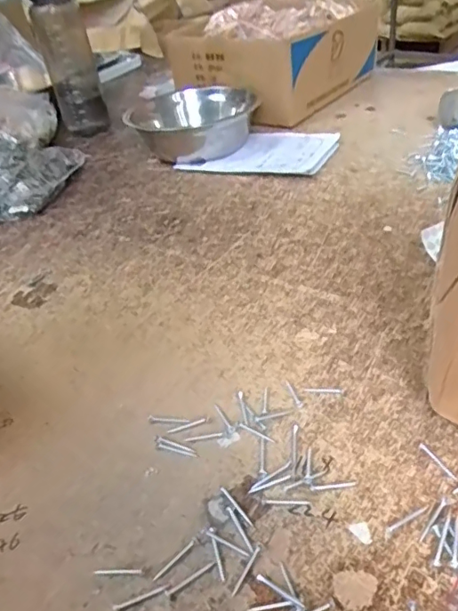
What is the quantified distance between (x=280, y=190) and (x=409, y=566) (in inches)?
20.75

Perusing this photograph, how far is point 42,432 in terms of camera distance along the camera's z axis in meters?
0.435

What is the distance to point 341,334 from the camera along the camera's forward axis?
483 millimetres

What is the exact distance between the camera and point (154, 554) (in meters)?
0.336

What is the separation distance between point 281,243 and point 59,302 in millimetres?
255

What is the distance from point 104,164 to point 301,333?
21.20 inches

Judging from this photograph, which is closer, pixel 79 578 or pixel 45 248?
pixel 79 578

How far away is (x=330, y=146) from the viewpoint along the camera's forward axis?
0.807 m

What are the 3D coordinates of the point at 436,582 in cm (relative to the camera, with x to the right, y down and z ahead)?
(12.1, 16.1, 29.8)

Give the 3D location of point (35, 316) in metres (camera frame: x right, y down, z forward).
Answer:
(-0.200, 0.012, 0.562)

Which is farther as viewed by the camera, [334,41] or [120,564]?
[334,41]

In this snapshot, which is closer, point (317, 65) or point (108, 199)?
point (108, 199)

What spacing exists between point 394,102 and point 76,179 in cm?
56.1

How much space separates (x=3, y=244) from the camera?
69.7cm

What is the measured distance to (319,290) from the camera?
541 millimetres

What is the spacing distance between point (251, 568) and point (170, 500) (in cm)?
7.6

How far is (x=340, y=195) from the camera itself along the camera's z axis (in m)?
0.700

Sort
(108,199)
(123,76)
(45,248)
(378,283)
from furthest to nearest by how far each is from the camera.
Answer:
(123,76) > (108,199) > (45,248) > (378,283)

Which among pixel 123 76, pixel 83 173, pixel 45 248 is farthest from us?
pixel 123 76

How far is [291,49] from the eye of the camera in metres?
0.835

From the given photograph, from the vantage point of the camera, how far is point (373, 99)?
965 mm

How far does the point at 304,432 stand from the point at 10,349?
0.988 feet

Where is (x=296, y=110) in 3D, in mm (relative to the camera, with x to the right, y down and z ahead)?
(112, -318, 889)
